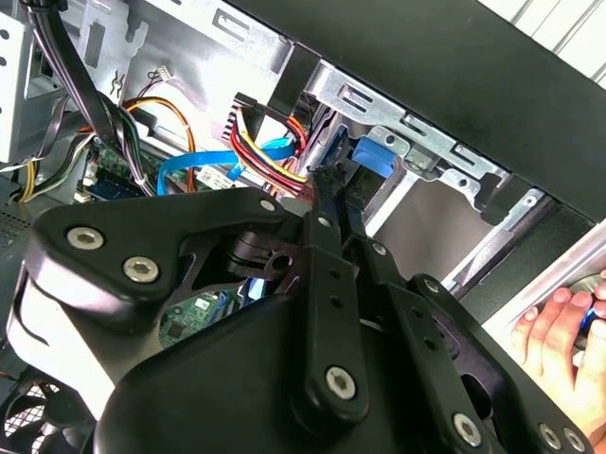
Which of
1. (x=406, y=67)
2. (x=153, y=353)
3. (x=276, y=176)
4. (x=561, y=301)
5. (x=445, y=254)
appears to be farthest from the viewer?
(x=561, y=301)

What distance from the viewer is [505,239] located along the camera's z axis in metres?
0.152

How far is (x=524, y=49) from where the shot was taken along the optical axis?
0.376 feet

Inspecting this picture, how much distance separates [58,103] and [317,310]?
23.0 cm

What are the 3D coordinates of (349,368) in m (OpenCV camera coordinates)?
(0.009, 0.026, 0.067)

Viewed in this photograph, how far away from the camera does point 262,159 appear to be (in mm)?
155

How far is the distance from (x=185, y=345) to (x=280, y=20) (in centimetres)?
9.9

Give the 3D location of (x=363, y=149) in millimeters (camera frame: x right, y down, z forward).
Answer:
(24, -30, 148)

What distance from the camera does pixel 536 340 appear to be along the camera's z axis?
36.7 cm

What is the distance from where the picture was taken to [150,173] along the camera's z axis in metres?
0.256

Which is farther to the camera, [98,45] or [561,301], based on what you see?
[561,301]

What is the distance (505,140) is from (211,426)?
127 millimetres

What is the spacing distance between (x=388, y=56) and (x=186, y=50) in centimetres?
21.3

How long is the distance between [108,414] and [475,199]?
0.484 ft

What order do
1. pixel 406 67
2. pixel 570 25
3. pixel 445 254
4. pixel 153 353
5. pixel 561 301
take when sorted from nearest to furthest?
pixel 153 353
pixel 406 67
pixel 445 254
pixel 570 25
pixel 561 301

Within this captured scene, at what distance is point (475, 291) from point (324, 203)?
83 millimetres

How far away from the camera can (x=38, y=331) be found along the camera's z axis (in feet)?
0.241

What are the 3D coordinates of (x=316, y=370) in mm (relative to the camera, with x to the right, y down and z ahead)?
(3, 24, 63)

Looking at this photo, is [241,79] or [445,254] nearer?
[445,254]

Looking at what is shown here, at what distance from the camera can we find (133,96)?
292mm

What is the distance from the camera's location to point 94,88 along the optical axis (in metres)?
0.179

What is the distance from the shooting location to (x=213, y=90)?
0.967ft

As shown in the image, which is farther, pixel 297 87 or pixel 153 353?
pixel 297 87
